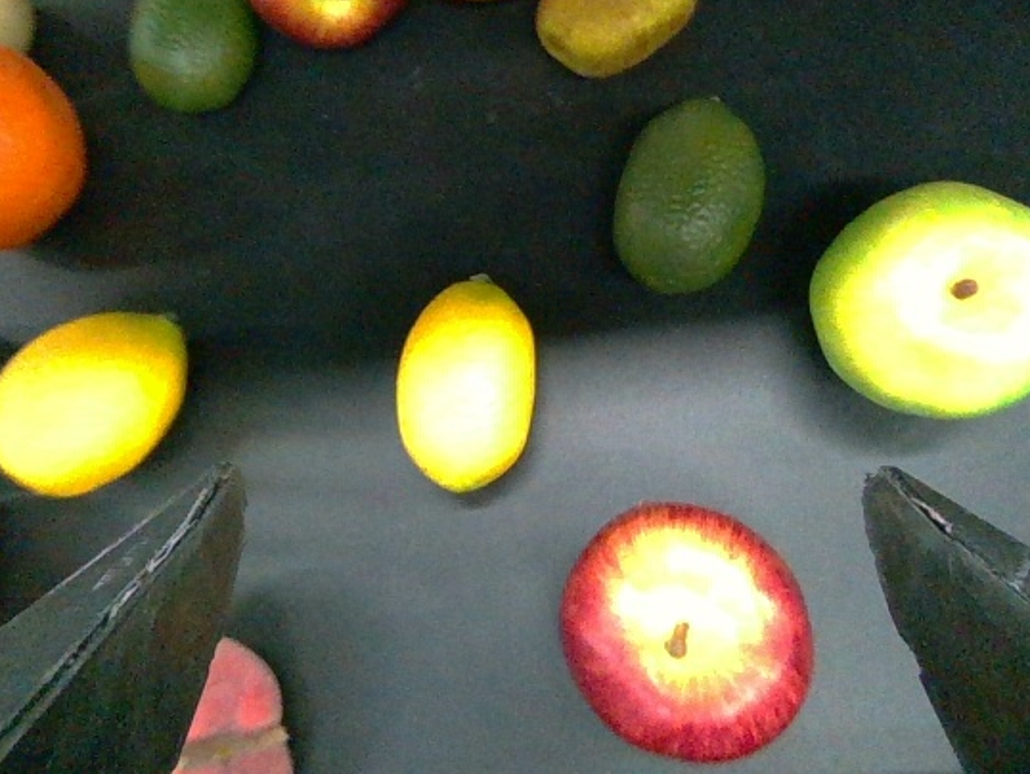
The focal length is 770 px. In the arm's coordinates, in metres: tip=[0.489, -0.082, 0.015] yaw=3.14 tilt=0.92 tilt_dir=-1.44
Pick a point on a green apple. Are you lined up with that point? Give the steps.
Green apple: pixel (948, 295)
Spot straight below the gripper: (589, 575)
Error right in the picture: about 0.117 m
Error up in the picture: about 0.083 m
Picture right, in the arm's axes = (cos(yaw), sin(yaw)) = (cos(3.14), sin(3.14)) = (-1.000, 0.002)
Picture up, in the arm's axes = (-sin(yaw), cos(yaw)) = (-0.002, -1.000)
Move = error right * picture right + error up * picture up = 0.117 * (-1.000, 0.002) + 0.083 * (-0.002, -1.000) = (-0.117, -0.083) m
New position = tip + move = (0.489, -0.082) + (-0.117, -0.083) = (0.372, -0.165) m
Length of the move = sqrt((-0.117)^2 + (-0.083)^2) = 0.143 m
Lined up (within 0.02 m)? 0.143 >= 0.02, so no
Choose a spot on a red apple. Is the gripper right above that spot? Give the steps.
Red apple: pixel (688, 644)
Spot straight below the gripper: (589, 575)
Error right in the picture: about 0.028 m
Error up in the picture: about -0.020 m
Picture right, in the arm's axes = (cos(yaw), sin(yaw)) = (cos(3.14), sin(3.14)) = (-1.000, 0.002)
Picture up, in the arm's axes = (-sin(yaw), cos(yaw)) = (-0.002, -1.000)
Move = error right * picture right + error up * picture up = 0.028 * (-1.000, 0.002) + (-0.020) * (-0.002, -1.000) = (-0.028, 0.020) m
New position = tip + move = (0.489, -0.082) + (-0.028, 0.020) = (0.461, -0.062) m
Length of the move = sqrt((-0.028)^2 + 0.020^2) = 0.034 m
Lined up (within 0.02 m)? 0.034 >= 0.02, so no
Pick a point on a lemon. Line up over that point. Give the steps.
Lemon: pixel (85, 401)
Spot straight below the gripper: (589, 575)
Error right in the picture: about -0.192 m
Error up in the picture: about 0.064 m
Picture right, in the arm's axes = (cos(yaw), sin(yaw)) = (cos(3.14), sin(3.14)) = (-1.000, 0.002)
Picture up, in the arm's axes = (-sin(yaw), cos(yaw)) = (-0.002, -1.000)
Move = error right * picture right + error up * picture up = -0.192 * (-1.000, 0.002) + 0.064 * (-0.002, -1.000) = (0.192, -0.064) m
New position = tip + move = (0.489, -0.082) + (0.192, -0.064) = (0.681, -0.146) m
Length of the move = sqrt(0.192^2 + (-0.064)^2) = 0.202 m
Already lined up (within 0.02 m)? 0.202 >= 0.02, so no
